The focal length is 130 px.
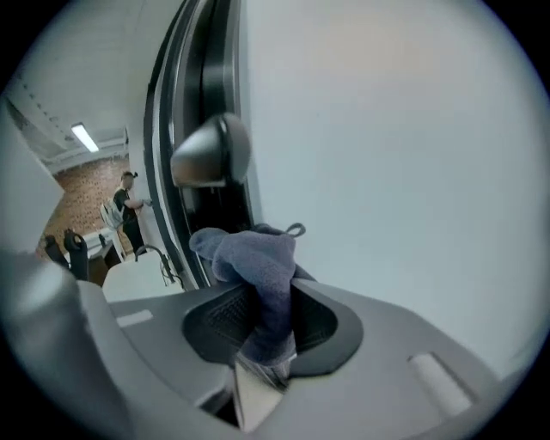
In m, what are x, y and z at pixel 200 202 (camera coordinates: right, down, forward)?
(-0.094, -0.018, 0.149)

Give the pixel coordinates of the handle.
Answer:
(210, 155)

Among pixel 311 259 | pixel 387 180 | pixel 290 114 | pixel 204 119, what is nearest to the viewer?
pixel 387 180

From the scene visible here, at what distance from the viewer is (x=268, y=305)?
0.082 metres

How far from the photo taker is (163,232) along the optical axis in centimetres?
127.4

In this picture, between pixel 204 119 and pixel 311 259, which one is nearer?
pixel 311 259

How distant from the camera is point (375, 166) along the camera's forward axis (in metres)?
0.065

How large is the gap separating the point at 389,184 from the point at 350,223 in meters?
0.036

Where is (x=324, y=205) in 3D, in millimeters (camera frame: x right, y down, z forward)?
(36, -8, 92)

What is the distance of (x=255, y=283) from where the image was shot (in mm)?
82

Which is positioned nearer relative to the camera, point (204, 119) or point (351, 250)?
point (351, 250)

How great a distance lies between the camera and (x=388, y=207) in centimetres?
6.6

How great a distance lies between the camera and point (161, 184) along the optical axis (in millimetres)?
162

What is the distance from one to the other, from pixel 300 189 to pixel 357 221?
0.159ft

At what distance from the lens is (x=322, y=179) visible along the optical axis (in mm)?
87

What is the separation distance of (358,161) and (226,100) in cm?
14.0

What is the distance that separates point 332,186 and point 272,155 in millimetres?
56

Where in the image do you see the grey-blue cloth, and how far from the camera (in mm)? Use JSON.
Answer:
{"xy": [257, 262], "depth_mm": 85}

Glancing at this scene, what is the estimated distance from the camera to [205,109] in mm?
130
